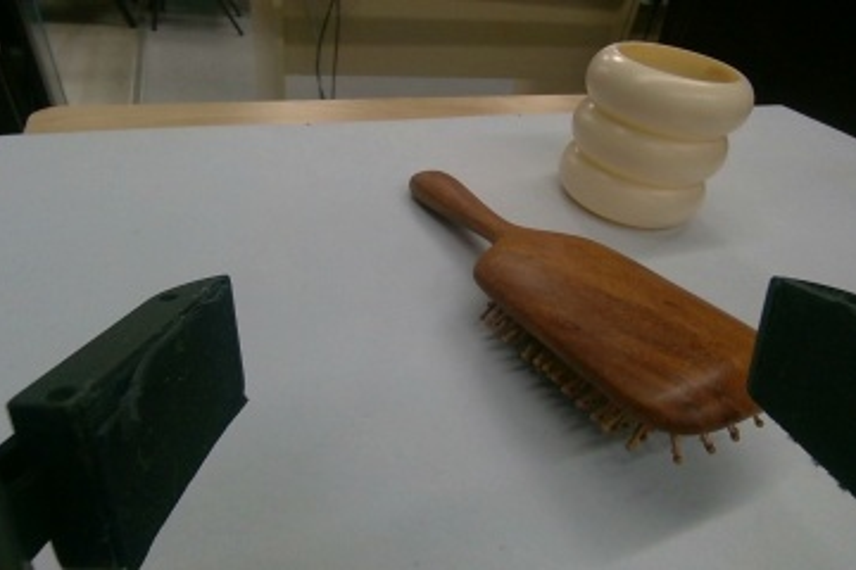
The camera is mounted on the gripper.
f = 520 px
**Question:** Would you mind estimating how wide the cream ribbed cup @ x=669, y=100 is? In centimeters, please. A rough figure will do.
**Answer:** 10

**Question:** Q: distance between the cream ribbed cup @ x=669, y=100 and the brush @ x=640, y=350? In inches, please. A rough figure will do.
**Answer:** 7

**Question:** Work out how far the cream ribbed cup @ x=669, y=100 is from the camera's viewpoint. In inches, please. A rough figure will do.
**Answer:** 12

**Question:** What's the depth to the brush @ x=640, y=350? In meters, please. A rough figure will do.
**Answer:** 0.18

